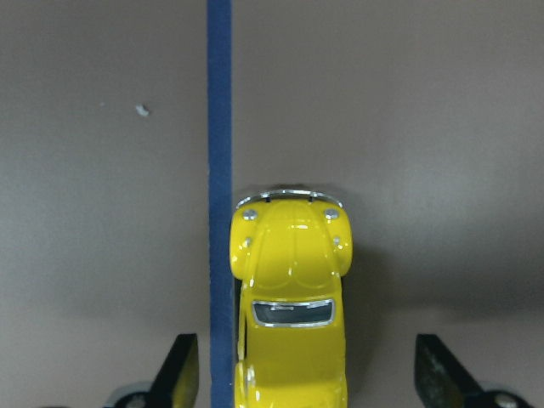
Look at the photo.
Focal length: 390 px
| TCP aim correction toward the yellow beetle car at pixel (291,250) (centimetres; count left and down as positive) | [+1, -4] |
